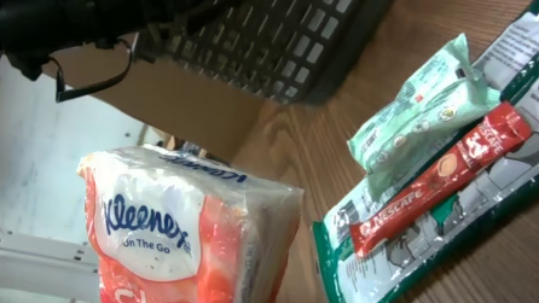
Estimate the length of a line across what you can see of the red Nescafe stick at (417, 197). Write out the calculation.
True span ~ 15.3 cm
Edges: (354, 249), (520, 116)
Apparent span = sqrt((520 - 354)**2 + (249 - 116)**2) = 213 px
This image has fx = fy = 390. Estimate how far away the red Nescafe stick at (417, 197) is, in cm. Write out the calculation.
Distance = focal length * true span / apparent span = 390 * 15.3 / 213 = 28.0 cm
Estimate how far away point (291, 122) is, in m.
0.68
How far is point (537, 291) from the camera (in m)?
0.21
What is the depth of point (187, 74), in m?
0.88
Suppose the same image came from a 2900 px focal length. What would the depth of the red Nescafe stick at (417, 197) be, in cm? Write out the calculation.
Distance = focal length * true span / apparent span = 2900 * 15.3 / 213 = 208.3 cm
